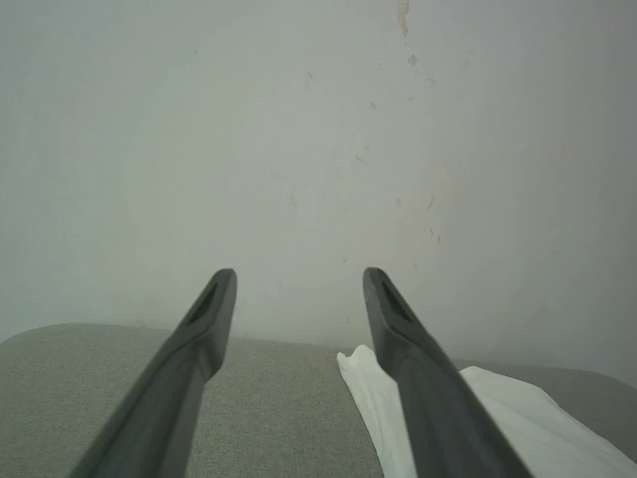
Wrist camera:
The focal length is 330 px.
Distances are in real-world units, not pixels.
> Compute the norm of the vector from the spot at pixel (94, 190) to the spot at pixel (600, 122). Answer in a sentence.
I'd say 968 mm.
> How far from the spot at pixel (179, 131) is the spot at pixel (319, 190)? Tell me briefly.
About 269 mm, straight-line.
> How far away from the viewer does the spot at pixel (600, 122) sit? Tell me briefly.
Estimated at 625 mm.
> How far is the spot at pixel (319, 190) from where the picture was taken? Answer in a sentence.
I'd estimate 613 mm.
> camera to the spot at pixel (179, 131) distance pls
Answer in a sentence.
I'd say 565 mm.
> how far is it the spot at pixel (281, 93) to the spot at pixel (40, 119)
Answer in a sentence.
They're about 422 mm apart.
